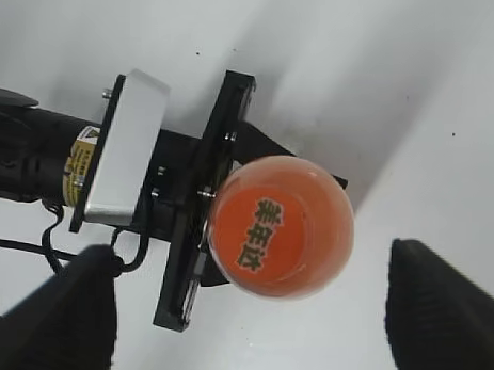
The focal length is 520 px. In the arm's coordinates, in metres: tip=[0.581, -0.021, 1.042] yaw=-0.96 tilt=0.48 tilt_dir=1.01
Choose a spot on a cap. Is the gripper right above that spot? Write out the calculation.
Cap: at (272, 227)
Where the gripper would land: (273, 262)
Error right in the image ~ 0.000 m
Error up in the image ~ 0.009 m
Image right, in the arm's axes = (cos(yaw), sin(yaw)) = (cos(-0.96), sin(-0.96)) = (0.574, -0.819)
Image up, in the arm's axes = (-sin(yaw), cos(yaw)) = (0.819, 0.574)
Move = error right * image right + error up * image up = 0.000 * (0.574, -0.819) + 0.009 * (0.819, 0.574) = (0.007, 0.005) m
Target = tip + move = (0.581, -0.021) + (0.007, 0.005) = (0.588, -0.016) m
Length of the move = sqrt(0.007**2 + 0.005**2) = 0.009 m
Lined up (within 0.02 m)? 0.009 < 0.02, so yes
